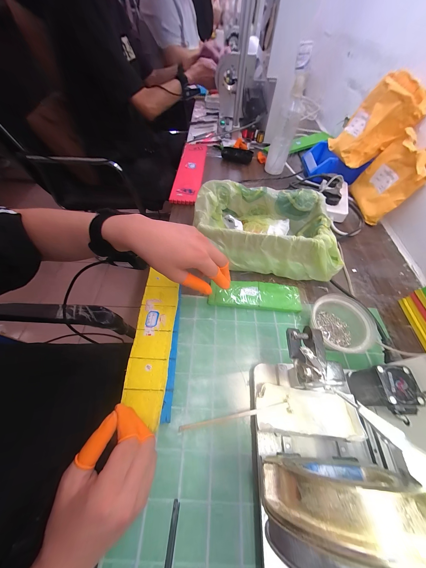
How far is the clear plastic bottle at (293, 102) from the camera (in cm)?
56.8
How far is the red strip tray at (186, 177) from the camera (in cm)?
64.2
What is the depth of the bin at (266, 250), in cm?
42.5
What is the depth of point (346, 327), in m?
0.315
